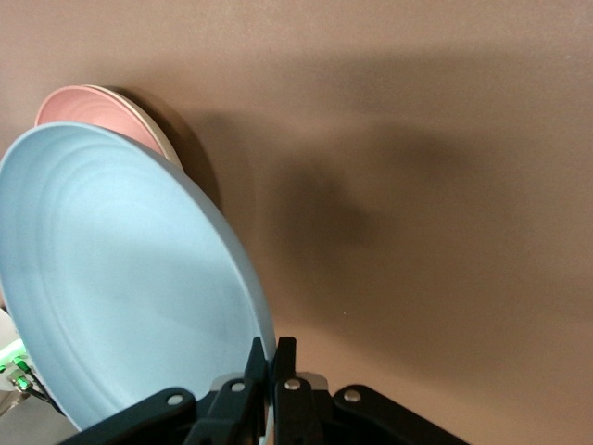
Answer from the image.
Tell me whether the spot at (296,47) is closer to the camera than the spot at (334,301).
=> Yes.
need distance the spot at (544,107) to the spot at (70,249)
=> 26.3 cm.
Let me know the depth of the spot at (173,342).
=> 19.9 cm.
